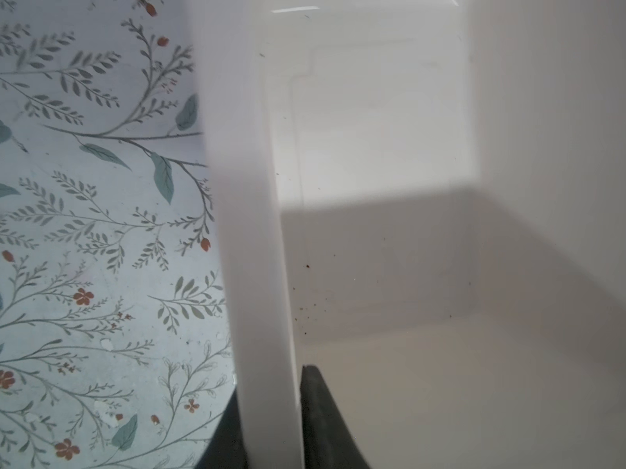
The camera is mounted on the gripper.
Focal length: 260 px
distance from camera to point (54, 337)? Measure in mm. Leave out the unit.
195
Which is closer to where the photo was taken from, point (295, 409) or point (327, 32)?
point (295, 409)
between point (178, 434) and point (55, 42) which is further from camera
point (178, 434)
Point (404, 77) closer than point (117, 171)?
No.
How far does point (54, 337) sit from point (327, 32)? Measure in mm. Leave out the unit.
329
